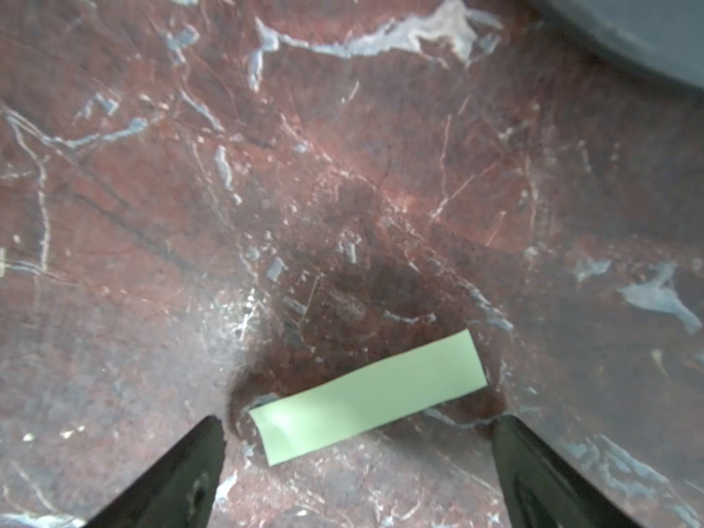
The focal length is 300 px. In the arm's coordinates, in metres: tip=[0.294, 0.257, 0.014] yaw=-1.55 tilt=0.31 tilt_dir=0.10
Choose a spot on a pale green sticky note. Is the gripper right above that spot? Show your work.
Pale green sticky note: pixel (431, 374)
Going straight down, the gripper lands at: (359, 423)
Gap right in the image ≈ 0.022 m
Gap up in the image ≈ 0.018 m
Image right, in the arm's axes = (cos(yaw), sin(yaw)) = (cos(-1.55), sin(-1.55)) = (0.021, -1.000)
Image up, in the arm's axes = (-sin(yaw), cos(yaw)) = (1.000, 0.021)
Move = gap right · image right + gap up · image up = 0.022 · (0.021, -1.000) + 0.018 · (1.000, 0.021) = (0.018, -0.022) m
Goal = tip + move = (0.294, 0.257) + (0.018, -0.022) = (0.312, 0.235) m
Distance to move = √(0.018² + (-0.022)²) = 0.028 m
Lined up (within 0.02 m)? 0.028 ≥ 0.02, so no
